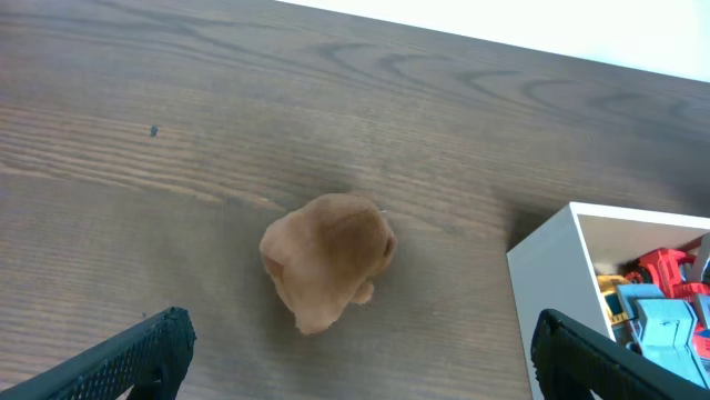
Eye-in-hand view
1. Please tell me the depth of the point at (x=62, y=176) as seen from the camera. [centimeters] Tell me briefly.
Depth: 33.8 cm.
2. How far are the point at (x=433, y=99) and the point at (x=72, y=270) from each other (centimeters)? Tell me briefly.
Roughly 41.9 cm.
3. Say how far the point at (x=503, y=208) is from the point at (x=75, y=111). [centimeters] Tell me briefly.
My estimate is 46.9 cm.
